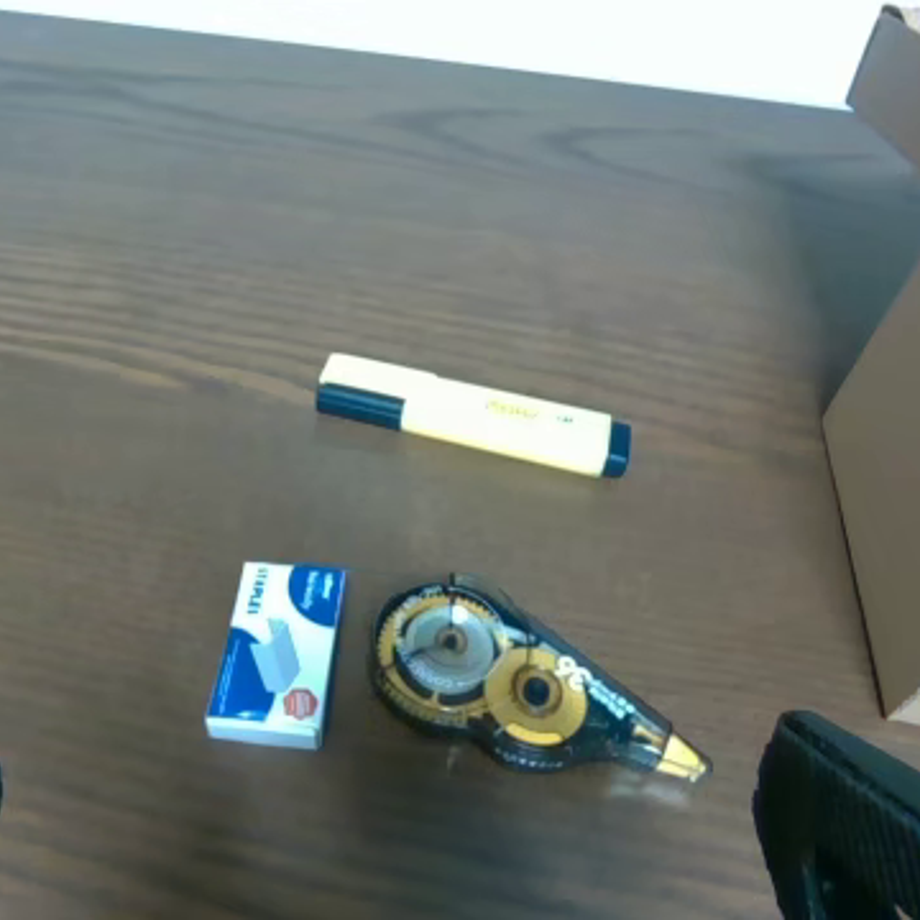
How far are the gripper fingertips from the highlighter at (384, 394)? Approximately 9 in
